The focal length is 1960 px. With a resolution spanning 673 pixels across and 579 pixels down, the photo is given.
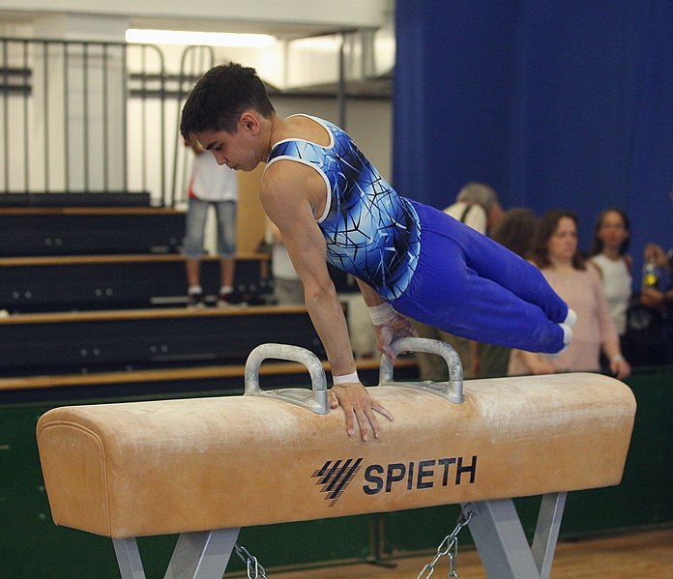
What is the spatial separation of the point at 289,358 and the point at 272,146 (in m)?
0.53

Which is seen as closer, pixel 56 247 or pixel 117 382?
pixel 117 382

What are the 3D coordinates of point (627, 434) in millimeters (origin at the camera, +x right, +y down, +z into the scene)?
(820, 409, 5538)

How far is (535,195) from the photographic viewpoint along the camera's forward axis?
14.5 metres

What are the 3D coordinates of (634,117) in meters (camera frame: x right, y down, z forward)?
(1.95, -1.13, 12.84)

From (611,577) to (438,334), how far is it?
179 centimetres

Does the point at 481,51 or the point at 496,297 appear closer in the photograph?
the point at 496,297

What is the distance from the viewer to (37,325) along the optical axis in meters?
11.5

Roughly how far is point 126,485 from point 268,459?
17.0 inches

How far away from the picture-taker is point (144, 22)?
16640 mm

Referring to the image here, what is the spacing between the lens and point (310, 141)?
4.71 m

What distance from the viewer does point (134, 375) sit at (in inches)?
444

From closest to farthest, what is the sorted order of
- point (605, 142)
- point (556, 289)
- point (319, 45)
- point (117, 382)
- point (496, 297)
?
point (496, 297) < point (556, 289) < point (117, 382) < point (605, 142) < point (319, 45)

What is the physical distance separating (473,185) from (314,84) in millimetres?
9780

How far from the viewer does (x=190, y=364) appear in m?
12.2

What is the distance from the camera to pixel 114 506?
4263mm

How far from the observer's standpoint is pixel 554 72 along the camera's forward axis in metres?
14.1

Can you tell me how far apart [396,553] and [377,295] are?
10.8 ft

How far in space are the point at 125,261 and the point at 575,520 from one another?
4.90 m

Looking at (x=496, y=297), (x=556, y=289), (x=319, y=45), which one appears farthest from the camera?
(x=319, y=45)

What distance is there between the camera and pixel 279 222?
4604mm

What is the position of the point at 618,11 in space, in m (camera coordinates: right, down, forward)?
(1.89, -1.86, 13.14)

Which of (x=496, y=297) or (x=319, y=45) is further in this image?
(x=319, y=45)
